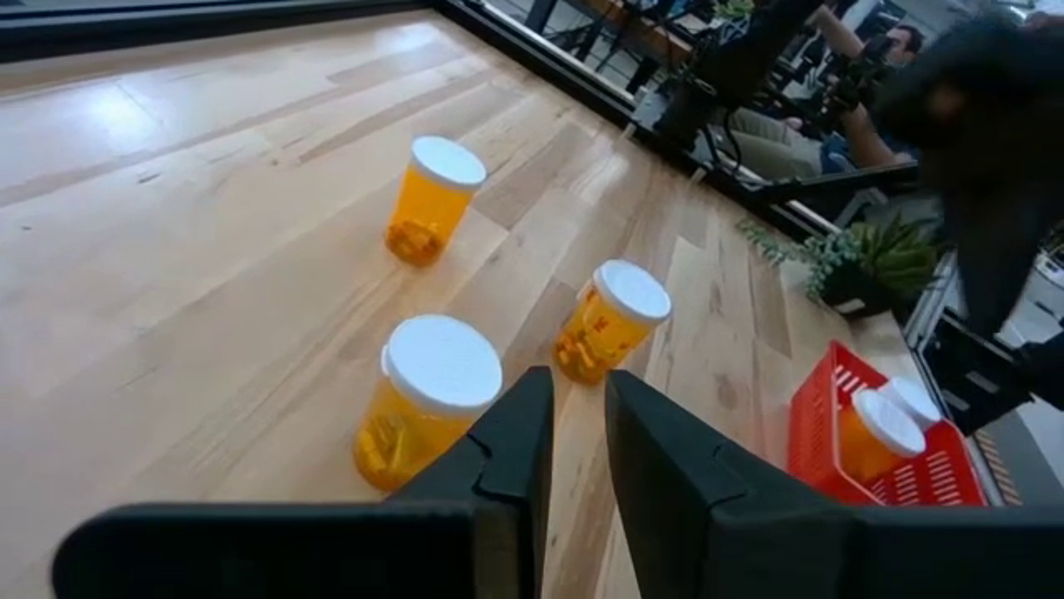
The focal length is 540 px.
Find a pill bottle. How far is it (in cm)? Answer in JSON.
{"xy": [441, 368], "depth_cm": 19.8}
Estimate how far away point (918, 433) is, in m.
0.329
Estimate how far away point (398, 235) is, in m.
0.333
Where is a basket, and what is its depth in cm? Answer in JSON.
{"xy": [933, 480], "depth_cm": 36.3}
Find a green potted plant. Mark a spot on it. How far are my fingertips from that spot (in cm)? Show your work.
Where the fingertips would meet: at (585, 398), depth ≈ 11.0 cm
Green potted plant: at (873, 263), depth ≈ 55.1 cm
Ahead = object depth − fingertip depth = 55.1 − 11.0 = 44.1 cm
Right of the fingertips ≈ 33.9 cm
Down from the fingertips ≈ -6.1 cm
Straight-line distance = √(ahead² + right² + down²) = √(44.1² + 33.9² + (-6.1)²) = 56.0 cm
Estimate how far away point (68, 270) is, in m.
0.232
